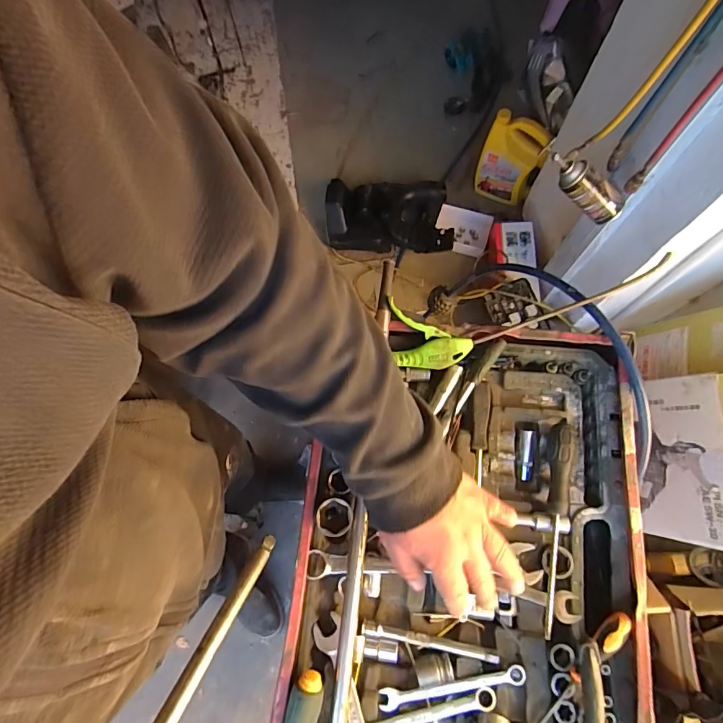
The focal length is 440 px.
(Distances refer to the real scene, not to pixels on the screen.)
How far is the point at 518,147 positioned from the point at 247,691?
1.701m

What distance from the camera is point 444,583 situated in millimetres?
408

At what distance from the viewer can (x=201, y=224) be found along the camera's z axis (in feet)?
0.787

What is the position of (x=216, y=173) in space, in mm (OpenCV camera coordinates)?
(-78, -102, 237)

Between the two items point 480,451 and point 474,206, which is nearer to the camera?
point 480,451

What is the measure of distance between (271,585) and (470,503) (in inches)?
39.44

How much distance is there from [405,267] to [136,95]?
127.5 centimetres

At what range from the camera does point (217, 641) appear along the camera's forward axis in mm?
362

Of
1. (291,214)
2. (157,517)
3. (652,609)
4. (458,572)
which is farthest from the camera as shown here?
(652,609)

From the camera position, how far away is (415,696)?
476 mm

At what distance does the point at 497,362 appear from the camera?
562 mm

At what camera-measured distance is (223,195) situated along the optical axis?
0.239 metres

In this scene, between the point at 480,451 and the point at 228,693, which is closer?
the point at 480,451

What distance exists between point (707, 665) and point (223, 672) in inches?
45.40

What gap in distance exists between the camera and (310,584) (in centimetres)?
51.0

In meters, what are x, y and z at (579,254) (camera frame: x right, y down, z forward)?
(0.521, -0.256, 1.045)

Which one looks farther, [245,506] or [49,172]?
[245,506]

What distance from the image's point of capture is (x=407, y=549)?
0.412 metres

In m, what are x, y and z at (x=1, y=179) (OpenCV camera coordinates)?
(-0.128, -0.065, 0.155)

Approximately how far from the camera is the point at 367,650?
49.5 centimetres

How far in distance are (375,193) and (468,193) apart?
358 millimetres

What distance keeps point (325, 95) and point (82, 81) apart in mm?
1713

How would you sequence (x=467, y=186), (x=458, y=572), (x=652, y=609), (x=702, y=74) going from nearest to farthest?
(x=458, y=572)
(x=702, y=74)
(x=652, y=609)
(x=467, y=186)
